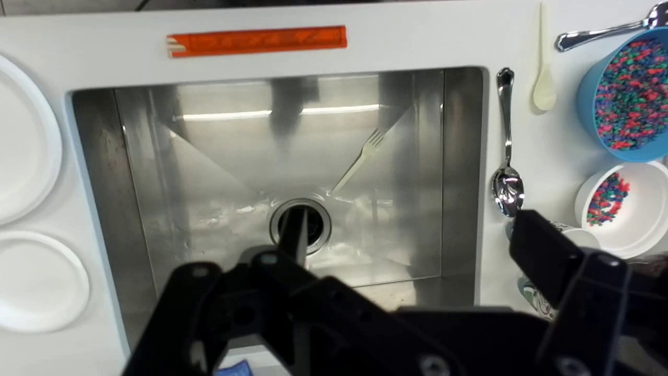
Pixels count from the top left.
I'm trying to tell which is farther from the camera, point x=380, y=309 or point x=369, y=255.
Point x=369, y=255.

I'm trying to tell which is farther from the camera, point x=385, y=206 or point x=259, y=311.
Point x=385, y=206.

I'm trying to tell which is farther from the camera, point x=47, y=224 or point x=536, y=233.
Point x=47, y=224.

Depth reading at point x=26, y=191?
19.1 inches.

